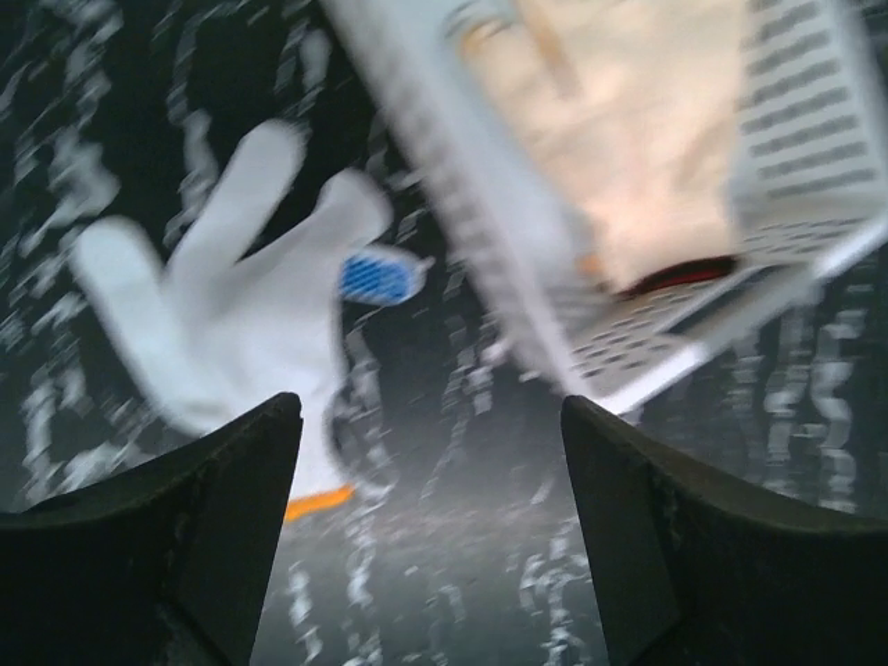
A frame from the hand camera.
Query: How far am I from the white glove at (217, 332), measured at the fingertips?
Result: The fingertips are 13.3 cm from the white glove at (217, 332).
